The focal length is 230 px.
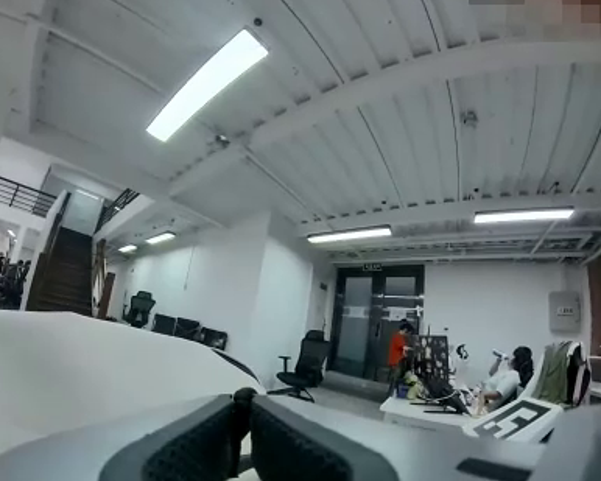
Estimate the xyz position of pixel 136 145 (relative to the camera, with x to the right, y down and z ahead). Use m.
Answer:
(-1.858, -1.229, 2.330)

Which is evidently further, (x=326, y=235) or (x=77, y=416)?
(x=326, y=235)

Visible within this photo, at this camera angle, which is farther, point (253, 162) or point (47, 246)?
point (47, 246)

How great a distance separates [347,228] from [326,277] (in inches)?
63.94

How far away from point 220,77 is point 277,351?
3360 mm

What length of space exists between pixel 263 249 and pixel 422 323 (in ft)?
10.791

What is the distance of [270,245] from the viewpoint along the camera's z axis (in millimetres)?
3459

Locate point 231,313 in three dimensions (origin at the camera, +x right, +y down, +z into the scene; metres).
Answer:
(-0.985, 1.058, 3.187)

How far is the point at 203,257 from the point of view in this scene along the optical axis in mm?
3990

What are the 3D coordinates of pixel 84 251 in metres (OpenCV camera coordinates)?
(-5.191, 0.042, 4.247)

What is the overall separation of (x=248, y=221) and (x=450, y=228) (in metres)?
3.131

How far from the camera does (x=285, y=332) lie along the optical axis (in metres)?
3.509

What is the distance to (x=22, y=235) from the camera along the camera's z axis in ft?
11.387

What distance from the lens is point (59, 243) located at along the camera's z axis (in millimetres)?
3705

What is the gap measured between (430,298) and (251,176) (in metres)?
3.852

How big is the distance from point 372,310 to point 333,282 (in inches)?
40.26

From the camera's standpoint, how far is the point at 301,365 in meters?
3.112

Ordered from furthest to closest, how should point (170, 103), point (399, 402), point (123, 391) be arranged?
1. point (170, 103)
2. point (399, 402)
3. point (123, 391)

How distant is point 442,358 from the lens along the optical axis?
1087 mm

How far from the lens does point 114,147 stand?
229.7 cm

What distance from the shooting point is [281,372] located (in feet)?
9.851

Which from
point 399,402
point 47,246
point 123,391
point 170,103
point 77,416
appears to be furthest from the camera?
point 47,246

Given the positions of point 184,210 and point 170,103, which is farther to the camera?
point 184,210
